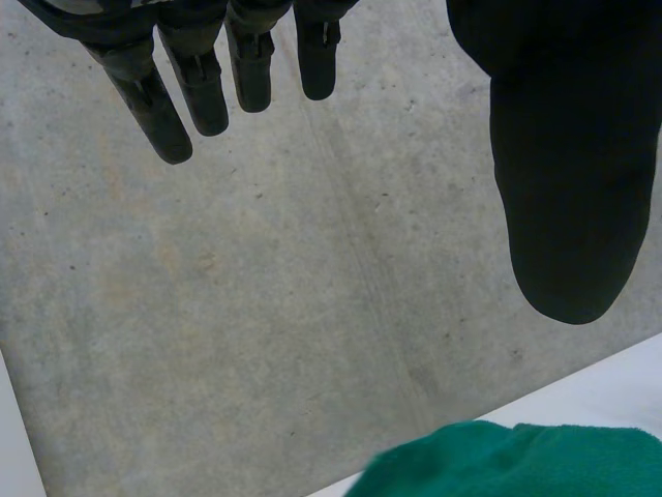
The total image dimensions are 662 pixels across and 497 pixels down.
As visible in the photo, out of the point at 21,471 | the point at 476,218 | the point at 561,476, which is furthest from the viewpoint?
the point at 476,218

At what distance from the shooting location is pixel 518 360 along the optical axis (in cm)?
73.9

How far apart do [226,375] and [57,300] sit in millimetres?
282

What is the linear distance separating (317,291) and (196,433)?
294 mm

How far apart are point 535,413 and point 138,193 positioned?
74.3 centimetres

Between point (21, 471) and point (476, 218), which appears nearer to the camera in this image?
point (21, 471)

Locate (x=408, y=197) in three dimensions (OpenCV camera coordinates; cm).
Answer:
(13.6, -9.8, 73.0)

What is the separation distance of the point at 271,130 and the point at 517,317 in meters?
0.557

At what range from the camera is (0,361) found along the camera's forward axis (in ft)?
1.950

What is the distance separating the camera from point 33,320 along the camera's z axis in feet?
2.001

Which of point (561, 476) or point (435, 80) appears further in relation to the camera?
point (435, 80)

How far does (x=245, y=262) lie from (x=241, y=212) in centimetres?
8.3

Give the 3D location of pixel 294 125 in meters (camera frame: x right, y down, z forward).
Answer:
(-0.066, -0.220, 0.706)

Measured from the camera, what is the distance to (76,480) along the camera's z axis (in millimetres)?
602

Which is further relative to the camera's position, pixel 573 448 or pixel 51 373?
pixel 51 373

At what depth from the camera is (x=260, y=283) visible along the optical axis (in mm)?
673

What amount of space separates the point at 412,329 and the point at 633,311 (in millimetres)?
457

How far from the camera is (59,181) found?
632mm

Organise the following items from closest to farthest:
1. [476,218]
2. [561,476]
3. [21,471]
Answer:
[561,476] < [21,471] < [476,218]

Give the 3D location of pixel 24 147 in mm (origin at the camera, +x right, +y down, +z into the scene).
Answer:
(-480, -163, 627)

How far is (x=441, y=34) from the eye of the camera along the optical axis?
77.0cm

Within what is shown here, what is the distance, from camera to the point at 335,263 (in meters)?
0.697

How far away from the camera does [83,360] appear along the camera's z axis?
617 millimetres
